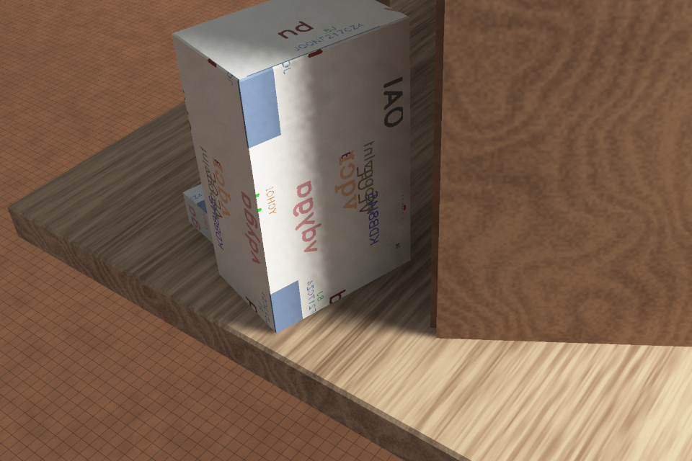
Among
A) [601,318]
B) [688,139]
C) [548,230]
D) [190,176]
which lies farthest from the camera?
[190,176]

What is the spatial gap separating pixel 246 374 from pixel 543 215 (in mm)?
1327

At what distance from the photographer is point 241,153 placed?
39.6 centimetres

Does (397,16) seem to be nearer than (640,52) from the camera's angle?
No

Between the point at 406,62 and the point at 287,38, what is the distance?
65mm

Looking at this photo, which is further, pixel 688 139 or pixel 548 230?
pixel 548 230

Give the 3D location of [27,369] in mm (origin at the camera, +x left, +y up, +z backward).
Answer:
(655, -287, -1695)

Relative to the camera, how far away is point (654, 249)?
40.3 cm

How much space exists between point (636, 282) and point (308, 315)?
7.07 inches

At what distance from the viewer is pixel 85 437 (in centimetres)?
155.4

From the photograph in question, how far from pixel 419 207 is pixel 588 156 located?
0.616 feet

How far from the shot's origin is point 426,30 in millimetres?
756

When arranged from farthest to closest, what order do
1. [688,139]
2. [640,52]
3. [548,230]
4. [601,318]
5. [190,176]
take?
[190,176]
[601,318]
[548,230]
[688,139]
[640,52]

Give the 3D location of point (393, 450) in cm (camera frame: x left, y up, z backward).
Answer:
(-2.5, -11.5, -43.0)

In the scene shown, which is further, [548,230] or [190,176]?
[190,176]

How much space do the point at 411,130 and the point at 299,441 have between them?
102.1 centimetres

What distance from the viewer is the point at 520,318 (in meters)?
0.44

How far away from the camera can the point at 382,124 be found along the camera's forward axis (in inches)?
17.06

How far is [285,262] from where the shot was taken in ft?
1.44

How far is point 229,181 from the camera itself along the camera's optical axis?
42.6 cm

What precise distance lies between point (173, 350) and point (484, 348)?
135.3 centimetres

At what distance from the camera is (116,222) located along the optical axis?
1.818ft

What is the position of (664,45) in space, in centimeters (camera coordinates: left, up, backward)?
(-13.0, 7.6, -33.6)
